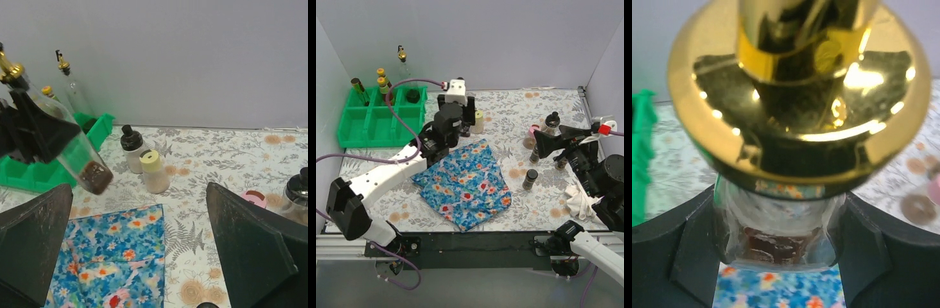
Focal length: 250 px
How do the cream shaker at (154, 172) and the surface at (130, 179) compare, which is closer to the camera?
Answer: cream shaker at (154, 172)
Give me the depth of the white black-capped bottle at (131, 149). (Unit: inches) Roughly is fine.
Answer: 26
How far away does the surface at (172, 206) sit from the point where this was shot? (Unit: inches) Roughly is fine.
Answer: 24
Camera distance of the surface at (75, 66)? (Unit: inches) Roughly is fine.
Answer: 32
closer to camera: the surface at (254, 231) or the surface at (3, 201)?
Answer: surface at (254, 231)
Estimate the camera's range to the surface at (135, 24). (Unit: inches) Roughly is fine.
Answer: 26
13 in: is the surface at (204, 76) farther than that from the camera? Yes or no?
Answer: Yes.
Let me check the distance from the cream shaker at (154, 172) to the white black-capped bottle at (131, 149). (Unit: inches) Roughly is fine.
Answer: 4
